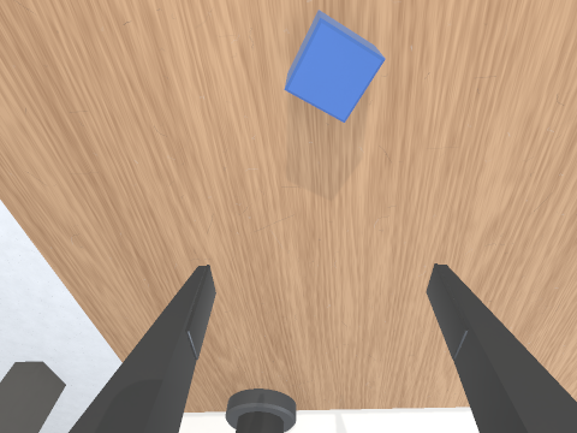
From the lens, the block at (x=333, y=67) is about 15.8 cm away.
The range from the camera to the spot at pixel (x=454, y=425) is 48.0 cm.
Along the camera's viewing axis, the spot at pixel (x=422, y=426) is 48.5 cm out.
